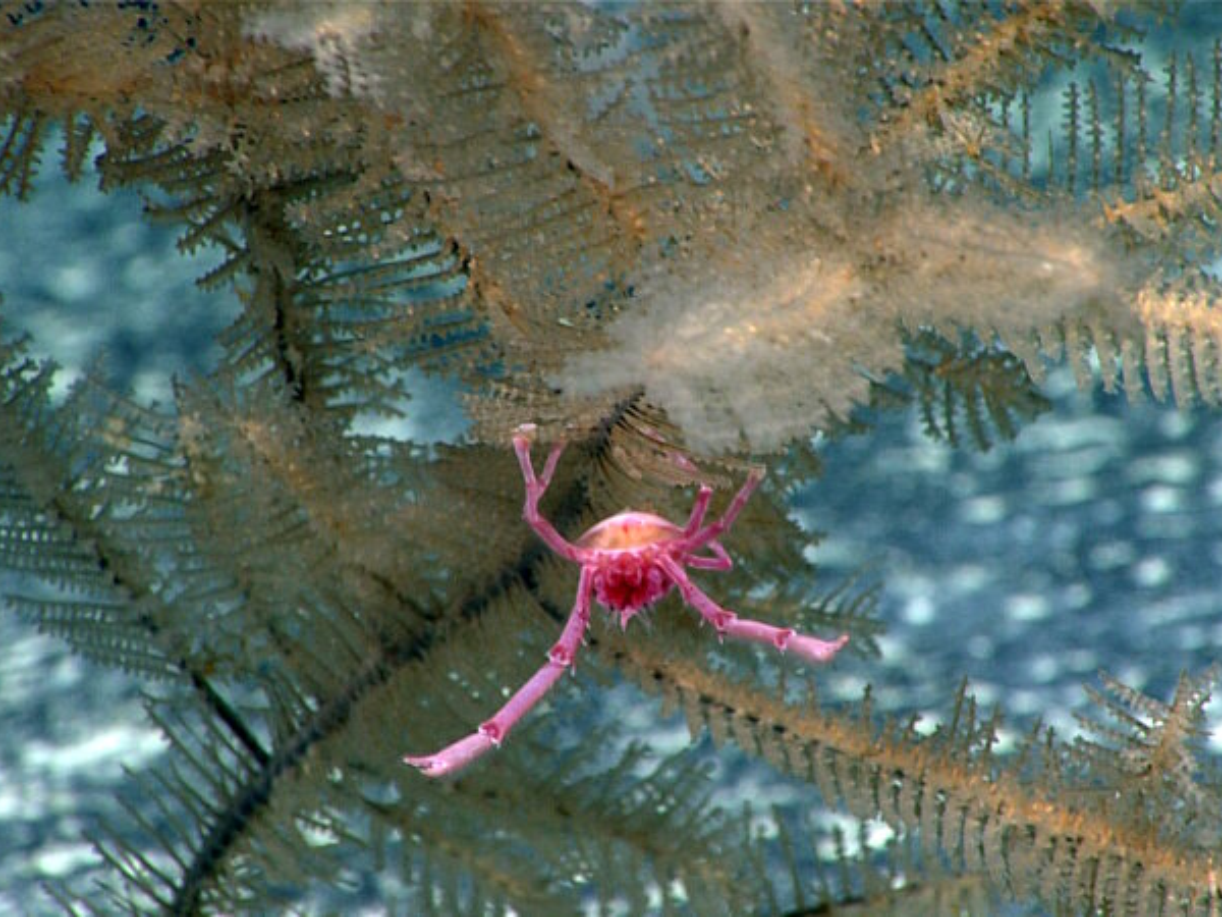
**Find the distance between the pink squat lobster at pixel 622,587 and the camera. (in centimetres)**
30.7 centimetres.

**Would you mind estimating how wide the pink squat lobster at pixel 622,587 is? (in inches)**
3.0 inches.

